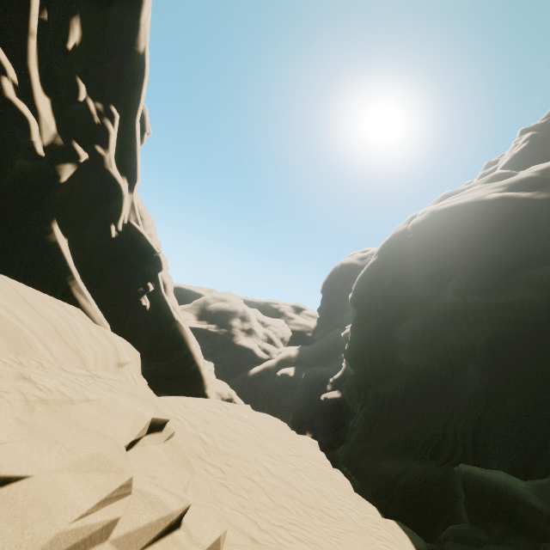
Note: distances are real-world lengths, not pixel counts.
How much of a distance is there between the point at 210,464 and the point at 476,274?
2263 centimetres

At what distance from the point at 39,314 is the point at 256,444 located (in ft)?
28.4

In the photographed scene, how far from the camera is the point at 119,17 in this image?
1005 cm

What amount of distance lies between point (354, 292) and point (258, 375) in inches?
1553

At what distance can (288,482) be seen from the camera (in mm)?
9070

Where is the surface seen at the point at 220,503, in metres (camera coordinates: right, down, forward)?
(-1.28, 5.33, 6.43)

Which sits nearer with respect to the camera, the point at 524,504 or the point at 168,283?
the point at 524,504

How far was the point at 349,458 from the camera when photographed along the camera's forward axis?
2700cm

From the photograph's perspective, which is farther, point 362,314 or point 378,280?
point 362,314

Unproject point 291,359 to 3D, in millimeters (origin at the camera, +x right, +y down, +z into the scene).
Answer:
(4250, 21470, 69750)

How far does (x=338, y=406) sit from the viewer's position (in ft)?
136

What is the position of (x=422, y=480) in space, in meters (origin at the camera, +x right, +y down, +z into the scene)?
(9.91, 13.83, 18.48)

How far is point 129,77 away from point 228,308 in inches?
2593

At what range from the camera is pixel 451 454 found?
19500 millimetres

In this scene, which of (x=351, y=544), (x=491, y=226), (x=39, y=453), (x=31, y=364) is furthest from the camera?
(x=491, y=226)

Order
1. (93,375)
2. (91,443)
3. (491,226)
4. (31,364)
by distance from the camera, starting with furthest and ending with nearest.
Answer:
(491,226), (93,375), (31,364), (91,443)

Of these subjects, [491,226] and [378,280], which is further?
[378,280]

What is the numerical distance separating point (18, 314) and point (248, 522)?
7289 millimetres

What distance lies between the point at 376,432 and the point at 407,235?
2244 centimetres

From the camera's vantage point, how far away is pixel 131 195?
15.3 meters

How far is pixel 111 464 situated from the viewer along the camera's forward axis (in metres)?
2.87

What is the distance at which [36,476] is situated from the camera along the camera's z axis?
7.66ft

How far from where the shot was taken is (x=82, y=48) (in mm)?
9344
